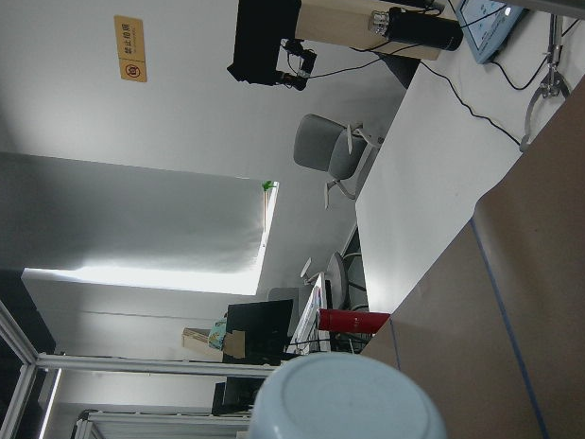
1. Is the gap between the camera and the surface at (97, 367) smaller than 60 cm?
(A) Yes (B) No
(B) No
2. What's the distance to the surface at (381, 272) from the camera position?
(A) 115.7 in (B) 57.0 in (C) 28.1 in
(B) 57.0 in
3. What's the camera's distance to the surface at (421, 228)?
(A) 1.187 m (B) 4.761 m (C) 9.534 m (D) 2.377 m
(A) 1.187 m
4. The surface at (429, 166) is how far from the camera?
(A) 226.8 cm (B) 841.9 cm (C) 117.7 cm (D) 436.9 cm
(C) 117.7 cm
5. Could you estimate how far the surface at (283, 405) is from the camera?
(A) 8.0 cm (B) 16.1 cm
(B) 16.1 cm
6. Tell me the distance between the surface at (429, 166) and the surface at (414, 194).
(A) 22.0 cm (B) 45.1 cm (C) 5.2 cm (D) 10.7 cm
(D) 10.7 cm
